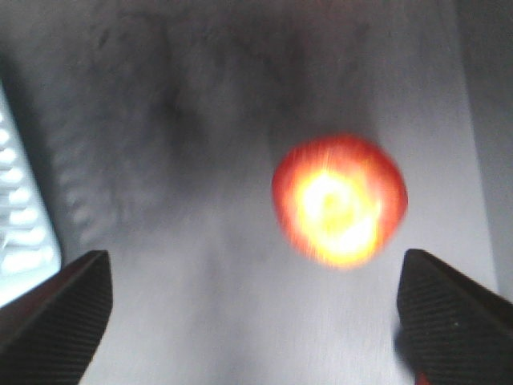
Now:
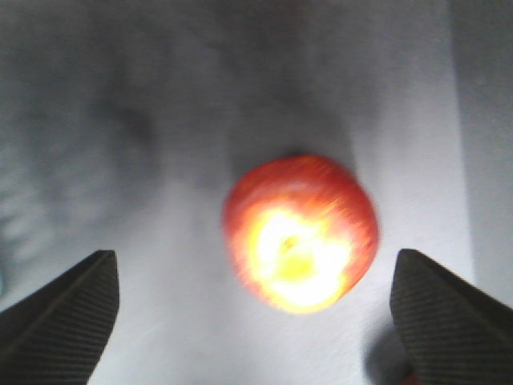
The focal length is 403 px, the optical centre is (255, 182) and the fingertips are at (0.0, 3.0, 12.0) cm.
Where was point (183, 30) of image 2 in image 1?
[233, 44]
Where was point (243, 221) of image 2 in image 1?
[291, 181]
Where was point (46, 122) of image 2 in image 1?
[112, 122]
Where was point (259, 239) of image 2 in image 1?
[305, 195]
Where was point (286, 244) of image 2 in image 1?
[328, 200]
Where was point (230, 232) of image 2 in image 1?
[279, 192]
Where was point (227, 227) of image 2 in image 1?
[277, 189]
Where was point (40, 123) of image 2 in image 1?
[107, 124]
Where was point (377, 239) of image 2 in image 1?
[405, 203]
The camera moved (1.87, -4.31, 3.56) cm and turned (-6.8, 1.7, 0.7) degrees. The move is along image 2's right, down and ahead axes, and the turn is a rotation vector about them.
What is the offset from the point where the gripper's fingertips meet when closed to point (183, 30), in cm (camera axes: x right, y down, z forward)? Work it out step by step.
Match in image 1: (233, 44)
Lens distortion: small
Corrected for the turn = (233, 44) rotated by (6.8, -1.7, -0.7) degrees = (217, -12)
Parallax in y = -12 - 30 = -42 px
Pixels from centre = -12 - 182 = -194 px
Depth = (focal length * move down - pixels from centre * move ahead) / parallax = (403 * (-4.31) - (-194) * 3.56) / (-42) = (-1736.93 - (-690.64)) / (-42) = -1046.29 / (-42) = 24.9 cm
Right of the camera = (x - centre x) * depth / focal length = (183 - 255) * 24.9 / 403 = -4.4 cm
Down from the camera = (y - centre y) * depth / focal length = (30 - 182) * 24.9 / 403 = -9.4 cm
Offset = (right, down, depth) - fingertips = (-4.4, -9.4, 24.9) - (0.0, 3.0, 12.0) = (-4.4, -12.4, 12.9) cm
If I closed now, would that point be between the fingertips? no
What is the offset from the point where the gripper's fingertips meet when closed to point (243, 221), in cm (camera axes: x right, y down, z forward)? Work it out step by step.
Match in image 1: (291, 181)
Lens distortion: small
Corrected for the turn = (291, 181) rotated by (6.8, -1.7, -0.7) degrees = (279, 133)
Parallax in y = 133 - 221 = -88 px
Pixels from centre = 133 - 182 = -49 px
Depth = (focal length * move down - pixels from centre * move ahead) / parallax = (403 * (-4.31) - (-49) * 3.56) / (-88) = (-1736.93 - (-174.44)) / (-88) = -1562.49 / (-88) = 17.8 cm
Right of the camera = (x - centre x) * depth / focal length = (243 - 255) * 17.8 / 403 = -0.5 cm
Down from the camera = (y - centre y) * depth / focal length = (221 - 182) * 17.8 / 403 = 1.7 cm
Offset = (right, down, depth) - fingertips = (-0.5, 1.7, 17.8) - (0.0, 3.0, 12.0) = (-0.5, -1.3, 5.8) cm
If I closed now, would that point be between the fingertips? no
